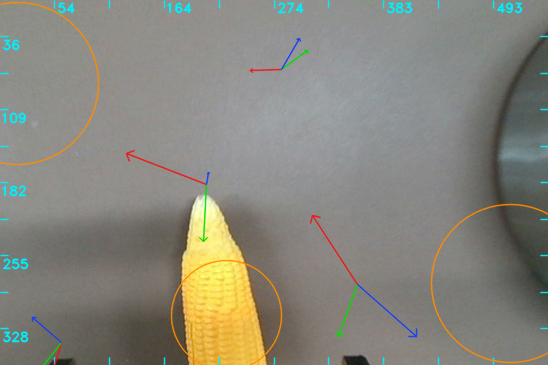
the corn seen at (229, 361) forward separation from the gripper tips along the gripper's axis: 3.5 inches.
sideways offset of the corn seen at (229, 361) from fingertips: Right: 0.2 inches.
